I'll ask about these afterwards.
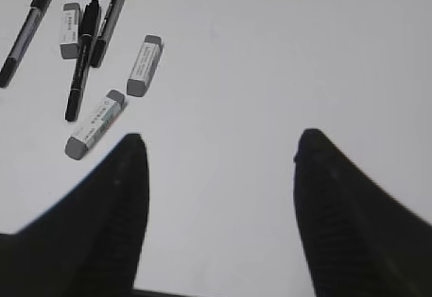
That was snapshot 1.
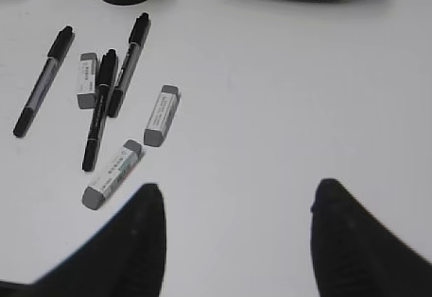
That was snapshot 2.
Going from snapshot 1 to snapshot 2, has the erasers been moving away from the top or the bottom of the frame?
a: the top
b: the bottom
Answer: a
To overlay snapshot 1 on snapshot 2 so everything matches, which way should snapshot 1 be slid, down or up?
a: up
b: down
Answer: b
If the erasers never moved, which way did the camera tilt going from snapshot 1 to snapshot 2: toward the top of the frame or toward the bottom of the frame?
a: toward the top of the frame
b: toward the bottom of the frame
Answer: a
